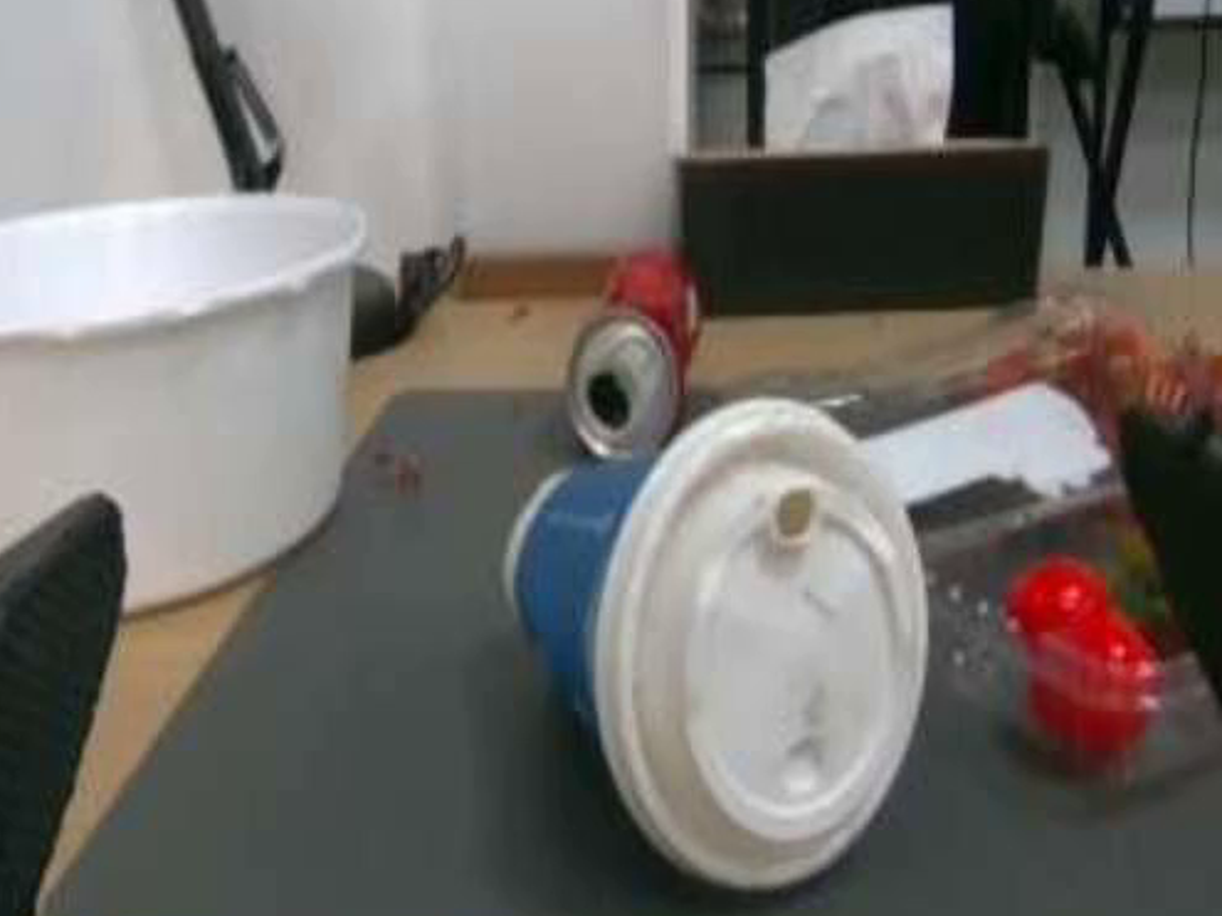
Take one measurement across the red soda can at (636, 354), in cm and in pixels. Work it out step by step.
Real span ≈ 5.1 cm
Edges: (577, 341), (688, 367)
Span in the image = √((688 - 577)² + (367 - 341)²) = 114 px
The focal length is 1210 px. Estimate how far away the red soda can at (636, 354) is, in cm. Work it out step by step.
Depth = focal length · real span / span in the image = 1210 · 5.1 / 114 = 54.1 cm
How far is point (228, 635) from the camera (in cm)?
42.9
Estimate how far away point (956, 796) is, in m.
0.325
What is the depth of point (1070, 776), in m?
0.332
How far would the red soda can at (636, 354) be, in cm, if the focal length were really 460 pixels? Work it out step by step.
Depth = focal length · real span / span in the image = 460 · 5.1 / 114 = 20.6 cm
